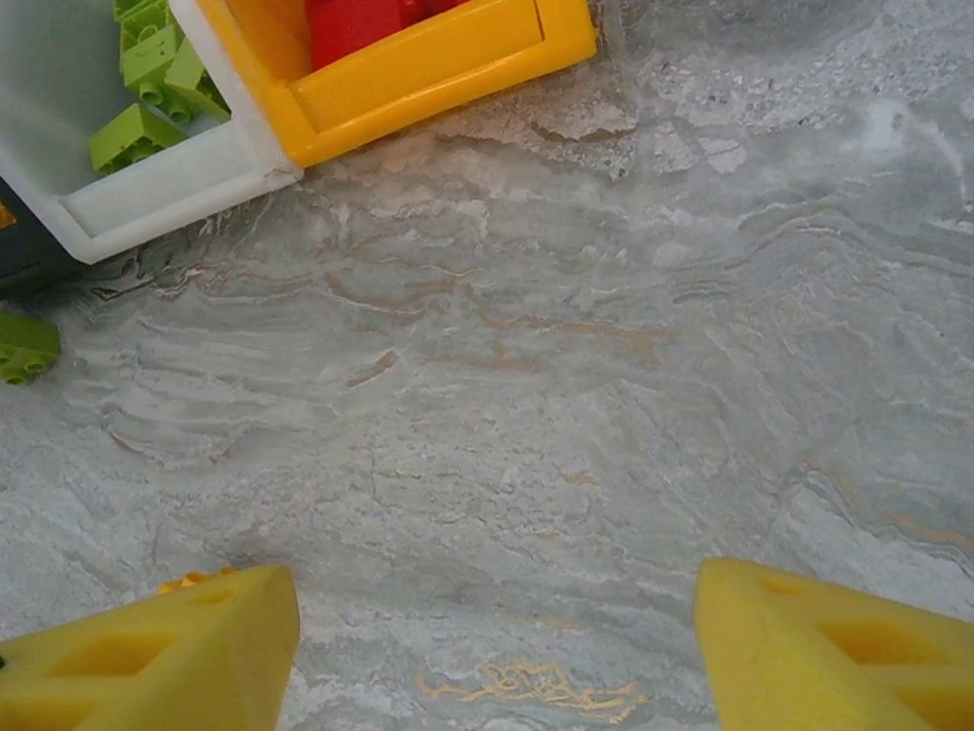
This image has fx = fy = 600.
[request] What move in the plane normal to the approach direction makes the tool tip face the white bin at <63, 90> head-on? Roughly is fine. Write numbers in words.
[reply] Left eight inches and up three inches
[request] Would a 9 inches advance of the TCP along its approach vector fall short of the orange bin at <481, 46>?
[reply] No
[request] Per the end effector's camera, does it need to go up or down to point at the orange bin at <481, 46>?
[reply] Up
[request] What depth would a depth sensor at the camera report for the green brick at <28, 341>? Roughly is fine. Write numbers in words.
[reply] Eleven inches
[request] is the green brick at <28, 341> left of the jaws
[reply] Yes
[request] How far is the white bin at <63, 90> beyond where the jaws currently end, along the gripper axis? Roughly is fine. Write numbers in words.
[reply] Ten inches
